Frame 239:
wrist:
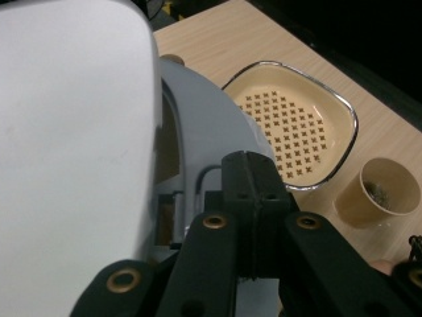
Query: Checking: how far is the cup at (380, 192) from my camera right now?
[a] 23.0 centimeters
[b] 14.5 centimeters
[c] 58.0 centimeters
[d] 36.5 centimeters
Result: d
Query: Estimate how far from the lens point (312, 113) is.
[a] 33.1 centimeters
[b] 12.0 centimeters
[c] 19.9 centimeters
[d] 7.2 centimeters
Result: a
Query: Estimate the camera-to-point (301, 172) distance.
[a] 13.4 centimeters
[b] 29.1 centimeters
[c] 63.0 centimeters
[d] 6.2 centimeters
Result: b
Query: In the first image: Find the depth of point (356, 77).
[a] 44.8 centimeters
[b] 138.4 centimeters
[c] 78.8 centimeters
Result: b
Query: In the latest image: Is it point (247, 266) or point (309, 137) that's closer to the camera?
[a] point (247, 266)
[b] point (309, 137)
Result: a
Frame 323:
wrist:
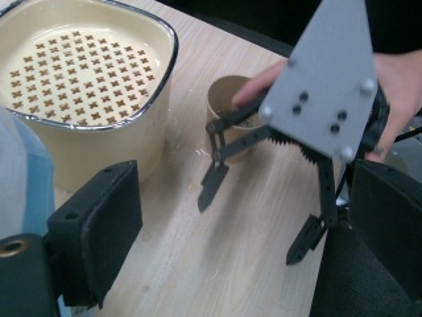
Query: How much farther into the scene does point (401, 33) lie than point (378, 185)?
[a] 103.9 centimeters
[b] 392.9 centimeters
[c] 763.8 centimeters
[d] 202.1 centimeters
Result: a
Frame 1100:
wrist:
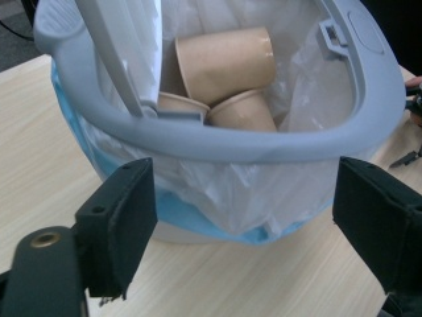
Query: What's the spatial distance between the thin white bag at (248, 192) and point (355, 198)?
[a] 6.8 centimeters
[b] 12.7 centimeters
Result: a
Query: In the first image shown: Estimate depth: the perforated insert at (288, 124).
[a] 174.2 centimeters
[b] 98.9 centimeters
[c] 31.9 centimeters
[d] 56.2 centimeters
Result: c
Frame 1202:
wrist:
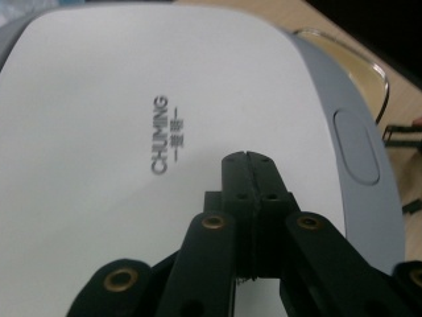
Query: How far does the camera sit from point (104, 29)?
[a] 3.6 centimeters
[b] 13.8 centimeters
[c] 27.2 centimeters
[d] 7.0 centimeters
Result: b
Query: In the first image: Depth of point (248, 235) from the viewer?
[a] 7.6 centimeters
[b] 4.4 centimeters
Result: a
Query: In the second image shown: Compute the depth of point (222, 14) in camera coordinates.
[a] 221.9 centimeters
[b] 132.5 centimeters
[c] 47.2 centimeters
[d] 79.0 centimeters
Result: b
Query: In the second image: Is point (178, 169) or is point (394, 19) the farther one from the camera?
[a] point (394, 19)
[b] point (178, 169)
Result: a
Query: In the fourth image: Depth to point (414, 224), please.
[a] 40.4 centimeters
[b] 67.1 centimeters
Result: a
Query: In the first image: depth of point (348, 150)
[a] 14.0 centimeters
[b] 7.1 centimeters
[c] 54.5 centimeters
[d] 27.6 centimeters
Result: d
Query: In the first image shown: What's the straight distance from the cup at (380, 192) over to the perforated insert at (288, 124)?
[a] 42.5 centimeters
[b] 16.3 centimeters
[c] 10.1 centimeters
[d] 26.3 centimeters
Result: b
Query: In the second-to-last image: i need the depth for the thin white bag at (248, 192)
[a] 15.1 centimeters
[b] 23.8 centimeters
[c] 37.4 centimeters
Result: a
